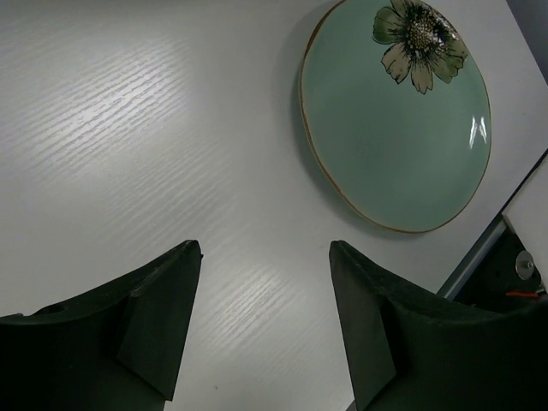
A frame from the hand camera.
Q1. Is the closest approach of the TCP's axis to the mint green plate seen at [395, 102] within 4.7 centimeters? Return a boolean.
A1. false

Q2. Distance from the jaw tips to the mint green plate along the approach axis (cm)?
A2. 16.7 centimeters

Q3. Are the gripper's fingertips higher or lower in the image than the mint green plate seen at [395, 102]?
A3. lower

